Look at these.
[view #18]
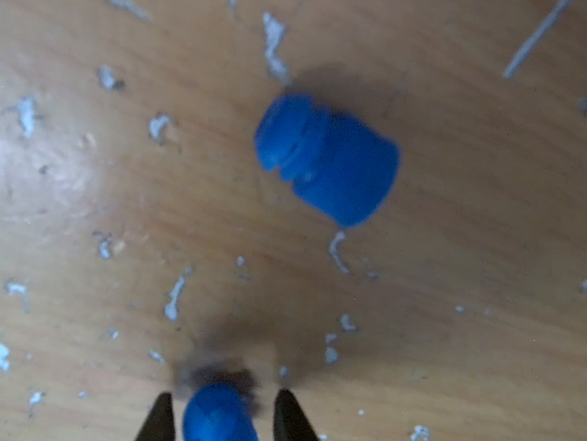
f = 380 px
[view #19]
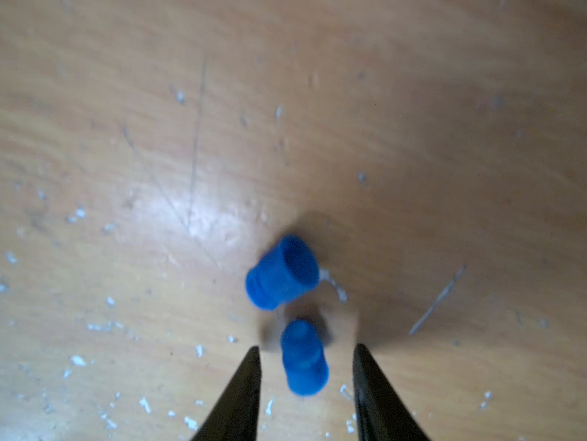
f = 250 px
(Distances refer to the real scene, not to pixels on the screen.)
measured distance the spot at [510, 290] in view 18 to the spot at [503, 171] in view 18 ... 3.1 cm.
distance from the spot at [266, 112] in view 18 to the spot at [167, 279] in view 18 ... 3.9 cm.
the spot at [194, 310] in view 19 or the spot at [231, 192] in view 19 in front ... The spot at [231, 192] in view 19.
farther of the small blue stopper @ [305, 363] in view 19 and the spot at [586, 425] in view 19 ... The spot at [586, 425] in view 19.
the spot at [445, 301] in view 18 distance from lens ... 9.9 cm.
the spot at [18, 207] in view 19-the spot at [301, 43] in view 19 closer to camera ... The spot at [301, 43] in view 19.
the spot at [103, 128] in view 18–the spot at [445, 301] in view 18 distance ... 8.4 cm.
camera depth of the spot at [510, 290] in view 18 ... 10.1 cm.
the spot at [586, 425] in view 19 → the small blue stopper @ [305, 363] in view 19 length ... 14.0 cm.
